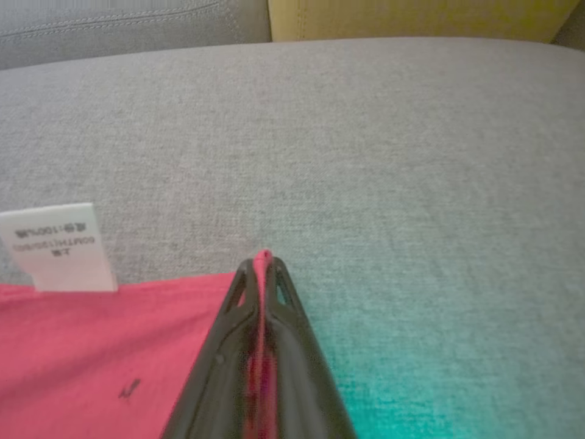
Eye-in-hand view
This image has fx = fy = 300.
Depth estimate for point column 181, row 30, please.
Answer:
13.0 in
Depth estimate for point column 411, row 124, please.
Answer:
6.3 in
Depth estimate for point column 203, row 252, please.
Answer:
4.3 in
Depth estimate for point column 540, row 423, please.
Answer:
3.5 in
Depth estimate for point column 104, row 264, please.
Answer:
3.6 in
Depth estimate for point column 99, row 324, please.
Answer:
3.5 in
